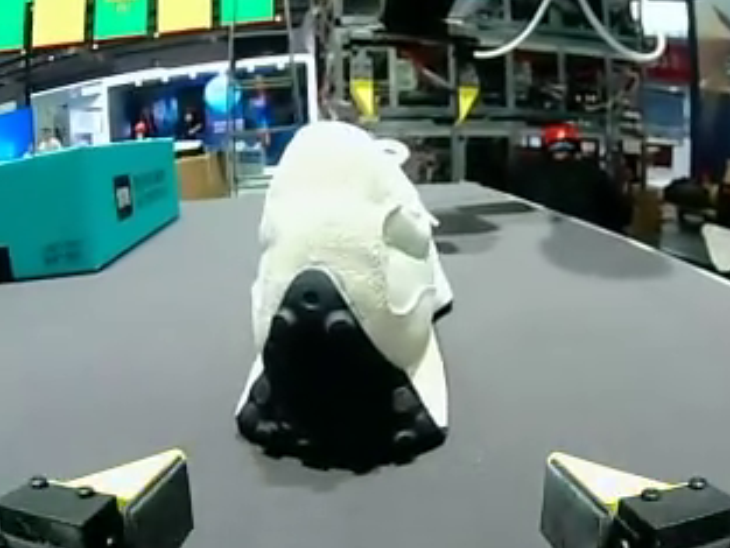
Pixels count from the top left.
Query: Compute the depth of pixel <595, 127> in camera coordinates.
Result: 8.5 ft
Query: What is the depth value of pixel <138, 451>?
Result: 0.6 ft
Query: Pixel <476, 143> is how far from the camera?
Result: 8.7 ft
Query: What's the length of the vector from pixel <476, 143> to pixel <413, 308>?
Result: 8.7 ft
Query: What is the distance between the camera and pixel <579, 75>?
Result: 8.2 ft
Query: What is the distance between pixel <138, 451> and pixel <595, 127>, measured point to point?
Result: 9.7 ft
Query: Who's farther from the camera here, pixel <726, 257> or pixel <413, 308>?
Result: pixel <726, 257>
